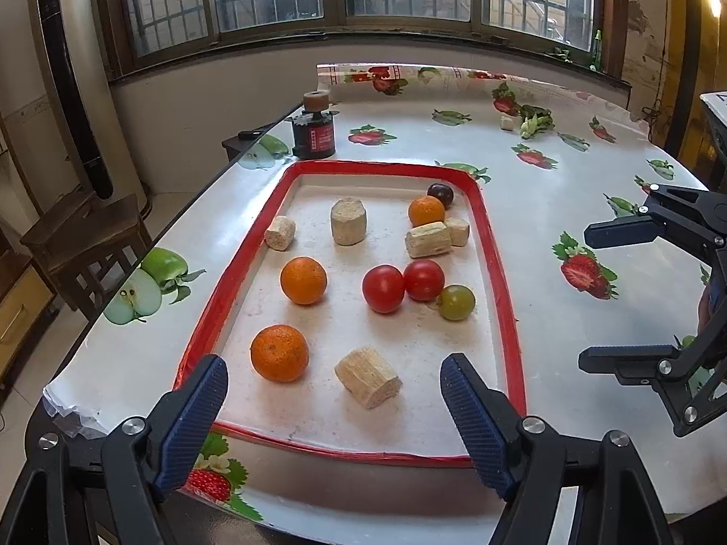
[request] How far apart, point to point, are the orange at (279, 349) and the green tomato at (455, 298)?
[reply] Close to 0.124 m.
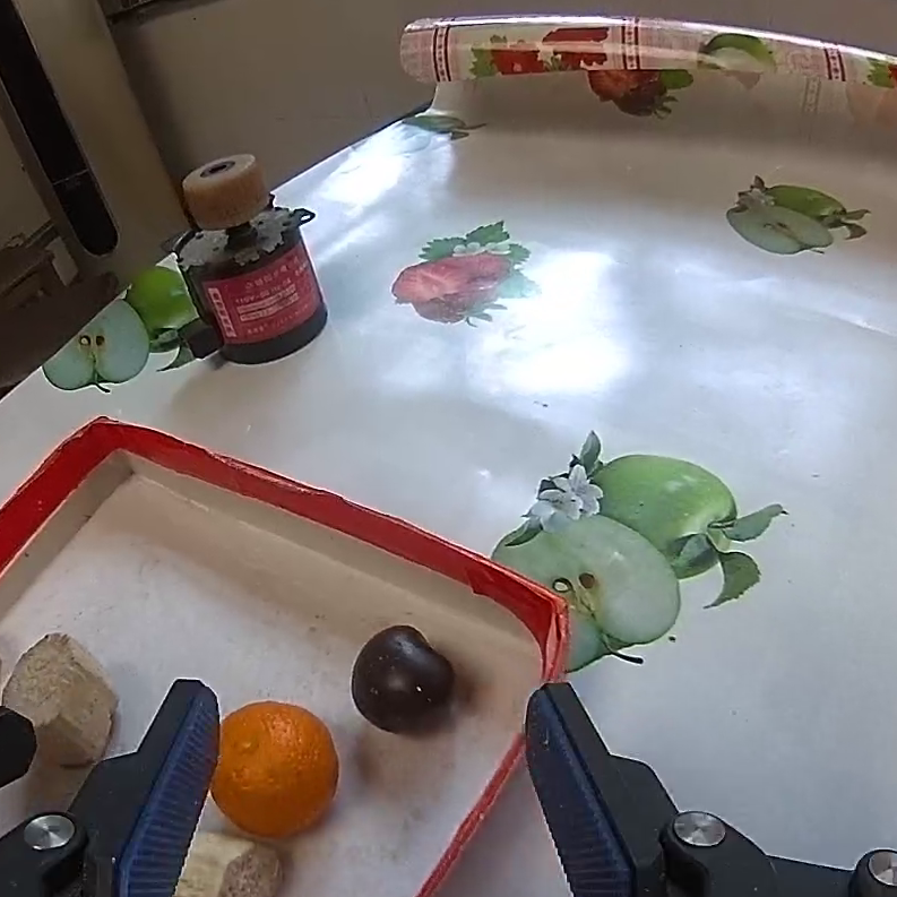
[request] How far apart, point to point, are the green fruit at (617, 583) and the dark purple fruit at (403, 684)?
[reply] Close to 0.076 m.
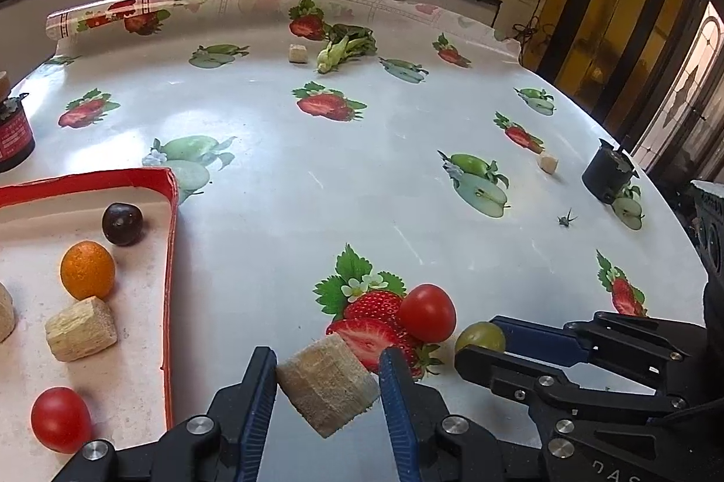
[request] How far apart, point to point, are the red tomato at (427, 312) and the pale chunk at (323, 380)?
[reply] Close to 0.094 m.
